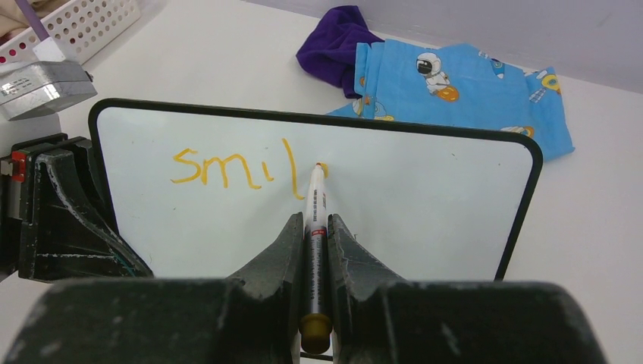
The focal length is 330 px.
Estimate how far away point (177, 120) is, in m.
0.218
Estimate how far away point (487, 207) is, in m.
0.217
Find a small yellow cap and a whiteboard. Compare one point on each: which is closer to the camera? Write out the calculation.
Small yellow cap: at (315, 326), depth ≈ 8.8 cm
Whiteboard: at (429, 185), depth ≈ 21.5 cm
Depths: 8.8 < 21.5
Answer: small yellow cap
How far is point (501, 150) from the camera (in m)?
0.202
